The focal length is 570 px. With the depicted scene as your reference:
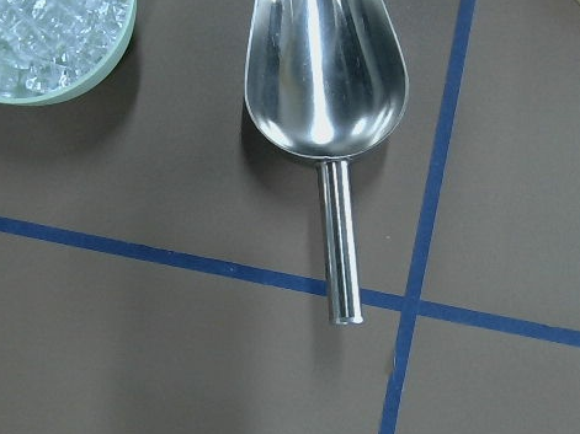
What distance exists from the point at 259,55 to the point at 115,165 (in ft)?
0.39

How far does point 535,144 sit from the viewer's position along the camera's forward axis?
0.38 m

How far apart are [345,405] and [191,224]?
0.507 ft

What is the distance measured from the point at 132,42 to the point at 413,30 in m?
0.19

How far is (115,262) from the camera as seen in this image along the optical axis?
37.2 centimetres

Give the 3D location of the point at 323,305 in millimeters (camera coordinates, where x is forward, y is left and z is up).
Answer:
(371, -22, -58)

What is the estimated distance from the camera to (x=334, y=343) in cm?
36.9

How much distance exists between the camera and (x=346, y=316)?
314 millimetres

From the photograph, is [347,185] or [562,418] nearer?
[347,185]

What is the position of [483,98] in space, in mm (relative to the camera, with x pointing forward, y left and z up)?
(383, -127, 78)

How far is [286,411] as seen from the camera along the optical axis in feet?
1.20

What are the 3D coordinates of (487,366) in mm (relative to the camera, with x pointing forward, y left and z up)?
(369, -126, -97)

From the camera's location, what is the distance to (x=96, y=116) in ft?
1.25

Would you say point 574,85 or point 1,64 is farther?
point 574,85

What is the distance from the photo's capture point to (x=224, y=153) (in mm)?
379

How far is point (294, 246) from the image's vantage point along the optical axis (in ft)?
1.23

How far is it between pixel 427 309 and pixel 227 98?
0.629 feet

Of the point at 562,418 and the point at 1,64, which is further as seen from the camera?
the point at 562,418

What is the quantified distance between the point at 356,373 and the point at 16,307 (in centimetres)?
22.8

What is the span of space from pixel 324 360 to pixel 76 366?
0.532 ft

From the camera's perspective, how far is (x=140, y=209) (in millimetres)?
375
